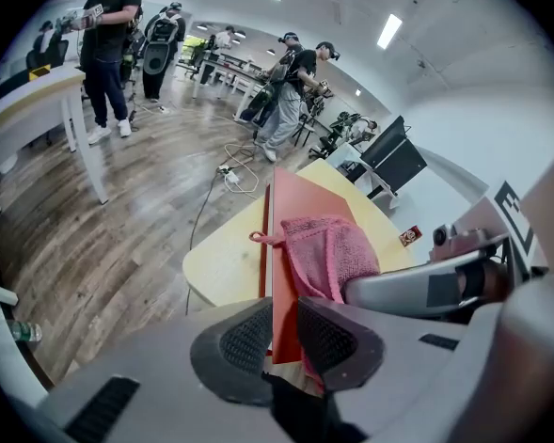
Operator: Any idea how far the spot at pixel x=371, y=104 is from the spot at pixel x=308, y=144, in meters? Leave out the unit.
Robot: 2.388
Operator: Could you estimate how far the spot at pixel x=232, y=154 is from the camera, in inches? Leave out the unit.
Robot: 58.3
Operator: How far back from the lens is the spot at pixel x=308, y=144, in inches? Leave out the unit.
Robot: 122.6
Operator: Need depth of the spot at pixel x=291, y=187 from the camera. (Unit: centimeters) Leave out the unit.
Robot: 17.4
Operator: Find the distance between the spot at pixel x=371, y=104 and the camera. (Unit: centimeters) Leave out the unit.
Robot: 284.0
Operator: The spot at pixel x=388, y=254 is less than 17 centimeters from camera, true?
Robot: No
